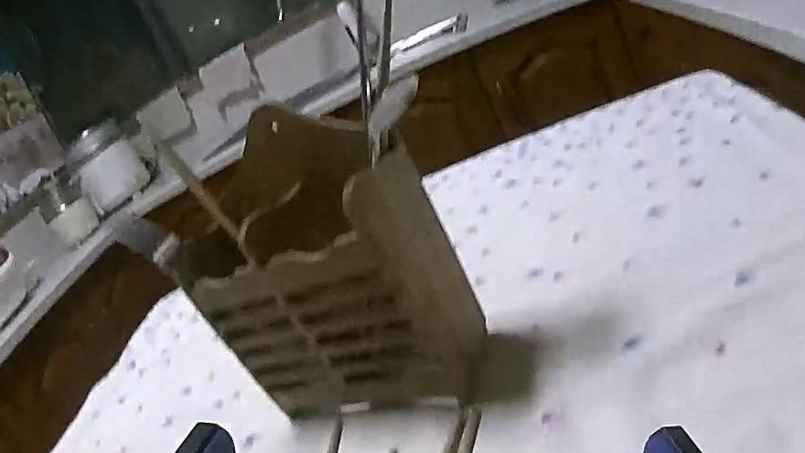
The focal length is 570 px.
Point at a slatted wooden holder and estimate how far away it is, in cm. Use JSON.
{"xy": [343, 296], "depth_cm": 28.0}
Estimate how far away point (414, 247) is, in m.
0.283
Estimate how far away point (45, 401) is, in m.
1.016
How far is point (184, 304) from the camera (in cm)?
67.4
